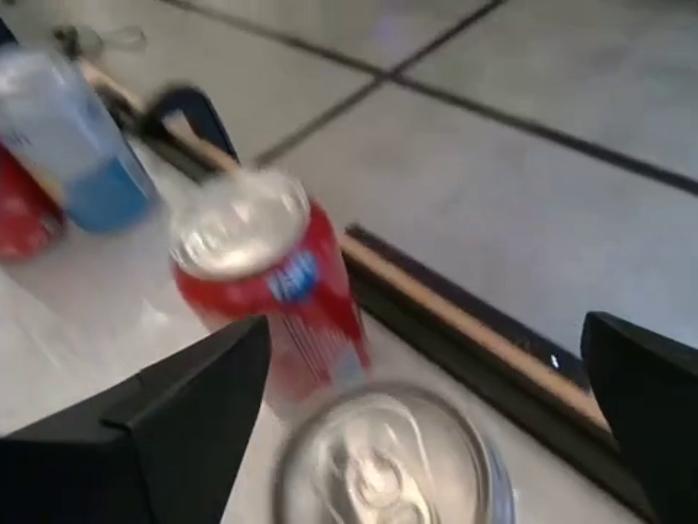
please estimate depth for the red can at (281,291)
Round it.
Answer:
About 0.2 metres.
